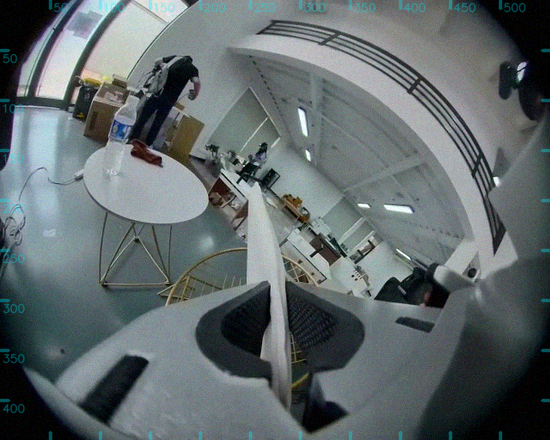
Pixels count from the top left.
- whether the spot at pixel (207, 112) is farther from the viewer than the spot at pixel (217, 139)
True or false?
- false
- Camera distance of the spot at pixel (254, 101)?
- ~3.24 m
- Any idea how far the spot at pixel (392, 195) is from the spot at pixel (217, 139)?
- ~5.32 m
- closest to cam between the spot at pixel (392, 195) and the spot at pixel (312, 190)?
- the spot at pixel (392, 195)
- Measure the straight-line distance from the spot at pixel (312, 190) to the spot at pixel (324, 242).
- ~2.68 m
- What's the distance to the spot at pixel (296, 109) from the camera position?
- ~3.08 m
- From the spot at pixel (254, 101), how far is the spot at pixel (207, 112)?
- ~1.71 m
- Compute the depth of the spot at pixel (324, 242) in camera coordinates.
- ~3.19 m
